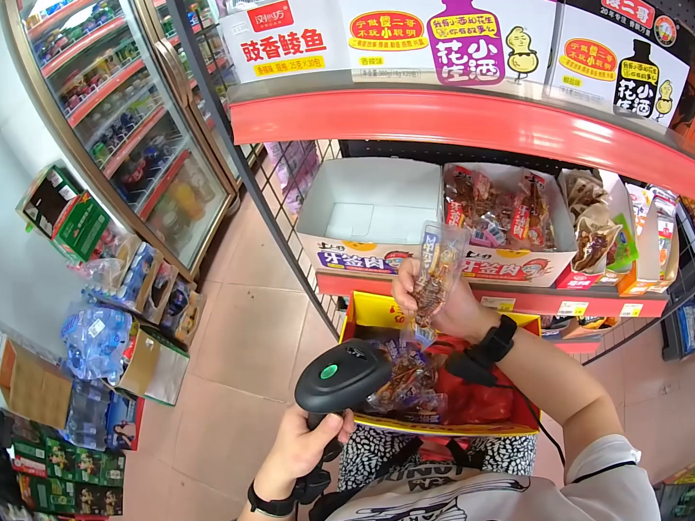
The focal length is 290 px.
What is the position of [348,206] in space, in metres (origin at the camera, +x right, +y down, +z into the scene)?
(0.001, -0.103, 0.561)

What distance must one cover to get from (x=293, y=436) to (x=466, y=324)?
229 mm

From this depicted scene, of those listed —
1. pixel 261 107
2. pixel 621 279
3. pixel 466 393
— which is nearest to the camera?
pixel 621 279

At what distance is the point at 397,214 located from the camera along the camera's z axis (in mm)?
535

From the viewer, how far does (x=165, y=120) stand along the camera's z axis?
6.068 ft

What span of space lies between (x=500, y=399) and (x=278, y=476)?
373mm

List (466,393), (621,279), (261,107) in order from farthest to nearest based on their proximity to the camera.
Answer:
(261,107)
(466,393)
(621,279)

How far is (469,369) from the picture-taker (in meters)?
0.33

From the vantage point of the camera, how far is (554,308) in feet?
1.34

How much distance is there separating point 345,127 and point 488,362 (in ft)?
2.73

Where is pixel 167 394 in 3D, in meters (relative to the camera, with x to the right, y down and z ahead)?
(-0.793, 0.591, 1.014)

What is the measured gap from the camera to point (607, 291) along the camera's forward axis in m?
0.37

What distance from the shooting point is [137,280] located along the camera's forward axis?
0.90 m

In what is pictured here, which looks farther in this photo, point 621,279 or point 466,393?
point 466,393

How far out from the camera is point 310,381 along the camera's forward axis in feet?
0.82

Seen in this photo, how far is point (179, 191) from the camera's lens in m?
1.30

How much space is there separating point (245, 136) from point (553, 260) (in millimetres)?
1145

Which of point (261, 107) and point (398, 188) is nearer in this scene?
point (398, 188)

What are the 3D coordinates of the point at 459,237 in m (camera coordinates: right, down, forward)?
(0.115, -0.023, 0.287)

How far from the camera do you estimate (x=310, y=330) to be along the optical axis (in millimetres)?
1221

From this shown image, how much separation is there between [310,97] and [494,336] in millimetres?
872

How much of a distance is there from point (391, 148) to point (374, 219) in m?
0.18
